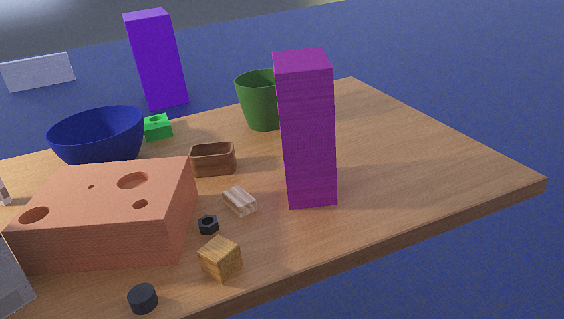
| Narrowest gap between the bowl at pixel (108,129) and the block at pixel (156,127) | 0.7 in |
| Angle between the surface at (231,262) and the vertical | 0 degrees |
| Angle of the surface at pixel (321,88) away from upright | 0 degrees |
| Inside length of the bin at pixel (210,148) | 2.6 in |
